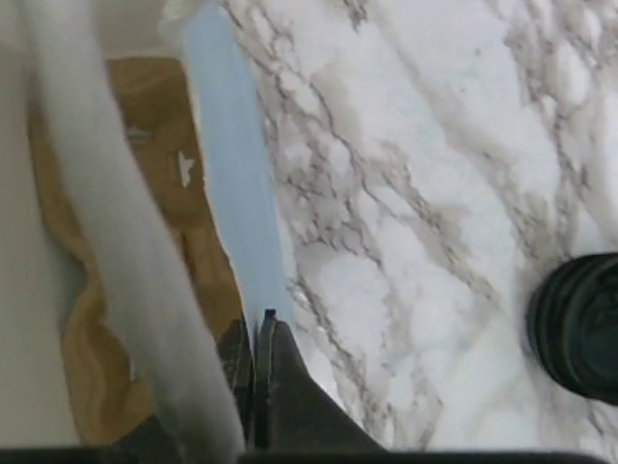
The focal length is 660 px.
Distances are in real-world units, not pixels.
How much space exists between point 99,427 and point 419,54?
1.019 feet

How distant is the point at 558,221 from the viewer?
1.444 ft

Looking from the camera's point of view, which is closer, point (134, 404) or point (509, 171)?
point (134, 404)

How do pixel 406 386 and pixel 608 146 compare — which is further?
pixel 608 146

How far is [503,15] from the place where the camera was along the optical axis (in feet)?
1.453

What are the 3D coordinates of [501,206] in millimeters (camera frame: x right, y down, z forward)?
(126, -16, 435)

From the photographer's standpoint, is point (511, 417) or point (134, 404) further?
point (511, 417)

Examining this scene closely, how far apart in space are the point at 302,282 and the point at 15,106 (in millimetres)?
218

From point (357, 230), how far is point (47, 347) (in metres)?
0.226

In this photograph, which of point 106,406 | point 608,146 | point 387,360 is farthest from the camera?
point 608,146

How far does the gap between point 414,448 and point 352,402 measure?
0.050 meters

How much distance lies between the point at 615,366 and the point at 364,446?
36.7 cm

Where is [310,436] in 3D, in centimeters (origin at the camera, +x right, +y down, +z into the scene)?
(0.0, 2.6, 8.3)

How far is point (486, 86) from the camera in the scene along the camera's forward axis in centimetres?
43.8

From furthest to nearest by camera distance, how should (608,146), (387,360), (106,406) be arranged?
(608,146) > (387,360) > (106,406)

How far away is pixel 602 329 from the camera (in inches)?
15.45

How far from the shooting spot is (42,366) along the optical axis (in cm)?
23.3

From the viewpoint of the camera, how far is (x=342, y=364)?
0.412 meters

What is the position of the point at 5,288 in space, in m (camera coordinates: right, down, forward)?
(-0.105, 0.020, 0.224)

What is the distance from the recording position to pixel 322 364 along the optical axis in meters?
0.410

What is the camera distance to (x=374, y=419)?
413 mm

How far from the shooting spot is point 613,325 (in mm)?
394

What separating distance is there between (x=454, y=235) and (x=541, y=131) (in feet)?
0.303
